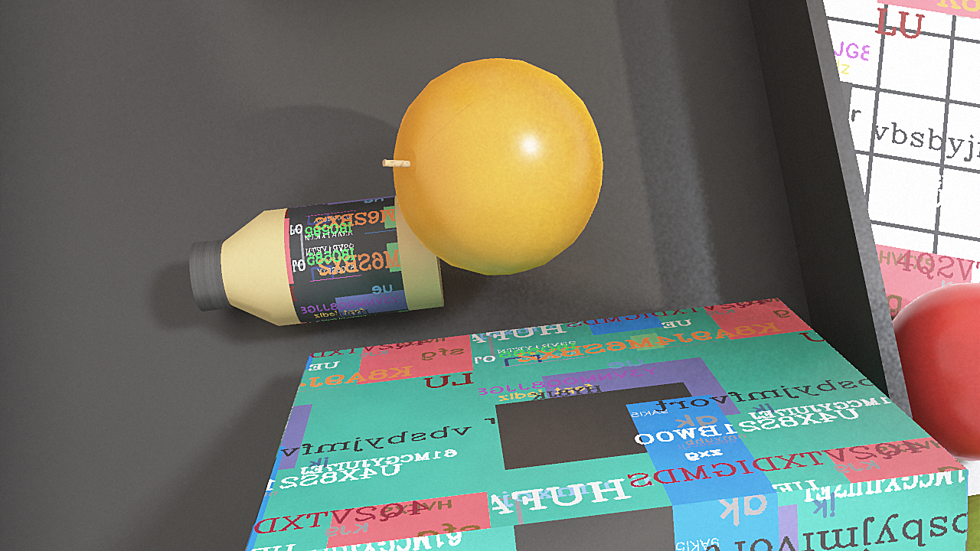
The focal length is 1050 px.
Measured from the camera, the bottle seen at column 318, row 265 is 43 cm away.
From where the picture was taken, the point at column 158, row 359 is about 47 cm away.
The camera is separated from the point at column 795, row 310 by 47 cm.
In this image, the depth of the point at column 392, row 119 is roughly 49 cm.
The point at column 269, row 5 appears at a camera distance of 51 cm.
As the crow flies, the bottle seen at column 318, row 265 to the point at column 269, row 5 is 16 cm.
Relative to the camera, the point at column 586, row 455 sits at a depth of 32 cm.
